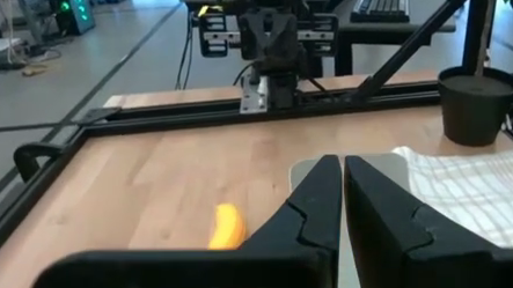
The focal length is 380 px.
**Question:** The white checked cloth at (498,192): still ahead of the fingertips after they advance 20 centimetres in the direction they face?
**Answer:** yes

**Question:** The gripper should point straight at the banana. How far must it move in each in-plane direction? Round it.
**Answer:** The move is 10 centimetres left and 22 centimetres down.

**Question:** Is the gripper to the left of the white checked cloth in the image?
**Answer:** yes

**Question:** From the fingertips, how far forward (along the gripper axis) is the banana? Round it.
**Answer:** The banana is 24 centimetres ahead.

